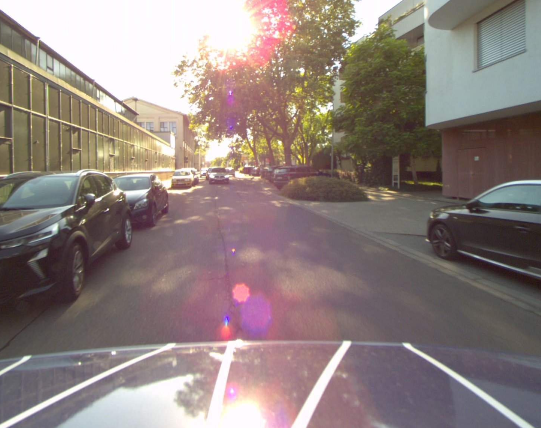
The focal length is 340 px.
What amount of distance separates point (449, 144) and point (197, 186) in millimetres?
20058

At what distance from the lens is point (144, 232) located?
891 centimetres

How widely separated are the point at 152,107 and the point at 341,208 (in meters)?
52.4

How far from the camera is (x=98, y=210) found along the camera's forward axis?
17.1 feet

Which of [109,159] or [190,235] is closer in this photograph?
[190,235]

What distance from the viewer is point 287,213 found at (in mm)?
12992

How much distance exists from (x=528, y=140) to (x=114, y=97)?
1443 inches

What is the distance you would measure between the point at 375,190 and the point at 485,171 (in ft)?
28.5

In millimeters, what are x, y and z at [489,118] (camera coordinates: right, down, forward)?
(6840, -3069, 11419)

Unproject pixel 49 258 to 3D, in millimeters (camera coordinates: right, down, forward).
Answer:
(-2333, 471, 3394)

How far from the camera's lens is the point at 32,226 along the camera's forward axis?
3.73 meters

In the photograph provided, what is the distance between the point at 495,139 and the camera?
42.4 ft

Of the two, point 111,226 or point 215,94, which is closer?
point 111,226

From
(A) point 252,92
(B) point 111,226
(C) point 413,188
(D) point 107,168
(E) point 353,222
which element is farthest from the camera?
(A) point 252,92

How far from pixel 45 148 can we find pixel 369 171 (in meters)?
19.1

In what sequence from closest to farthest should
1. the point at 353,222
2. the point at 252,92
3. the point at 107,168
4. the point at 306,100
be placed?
the point at 353,222
the point at 107,168
the point at 252,92
the point at 306,100

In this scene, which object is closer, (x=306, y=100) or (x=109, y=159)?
(x=109, y=159)

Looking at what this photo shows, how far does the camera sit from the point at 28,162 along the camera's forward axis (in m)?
9.44

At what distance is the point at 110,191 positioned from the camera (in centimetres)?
625

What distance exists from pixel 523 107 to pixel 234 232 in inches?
331

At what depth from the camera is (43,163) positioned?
1033 cm

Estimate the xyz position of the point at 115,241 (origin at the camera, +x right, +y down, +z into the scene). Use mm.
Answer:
(-2742, 481, 5750)

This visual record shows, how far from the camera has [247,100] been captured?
27759 millimetres
